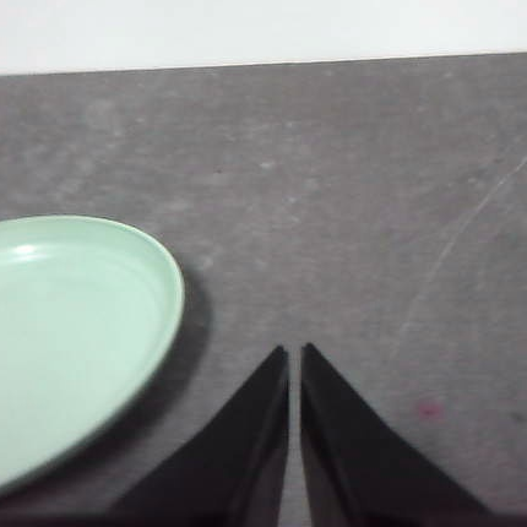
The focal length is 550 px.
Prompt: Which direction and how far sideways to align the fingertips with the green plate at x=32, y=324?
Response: Close to 149 mm left.

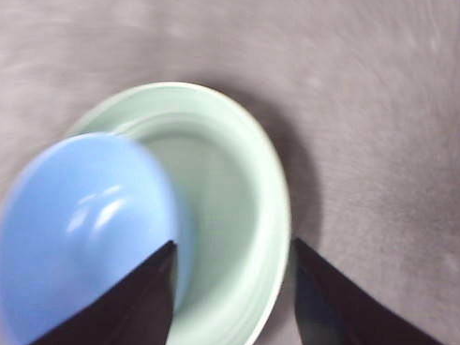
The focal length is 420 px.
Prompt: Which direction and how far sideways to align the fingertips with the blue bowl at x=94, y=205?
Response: Close to 97 mm left.

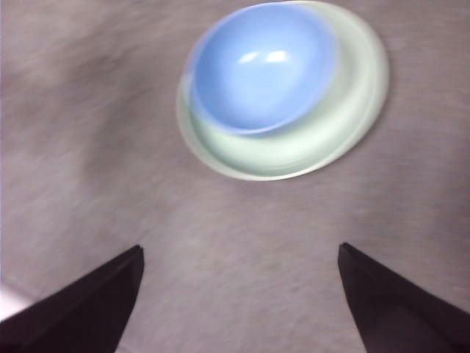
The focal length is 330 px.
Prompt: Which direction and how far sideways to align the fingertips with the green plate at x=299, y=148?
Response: Close to 59 mm right.

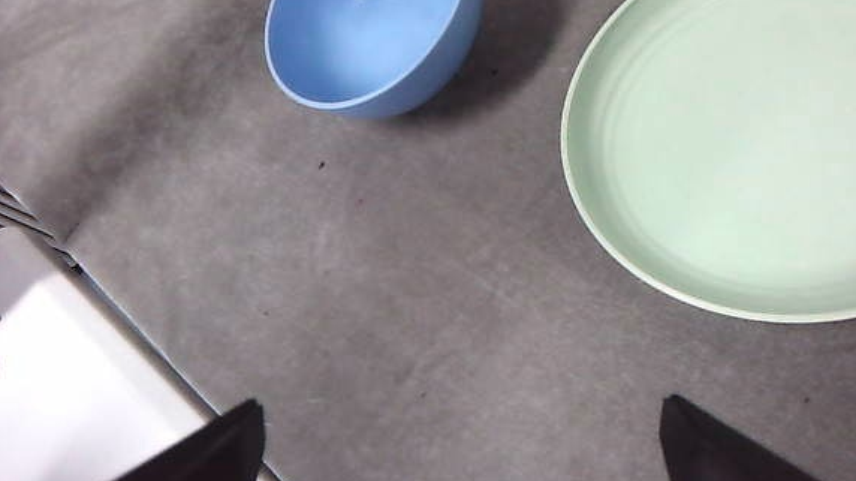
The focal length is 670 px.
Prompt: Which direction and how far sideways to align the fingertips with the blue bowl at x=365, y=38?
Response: Close to 63 mm left.

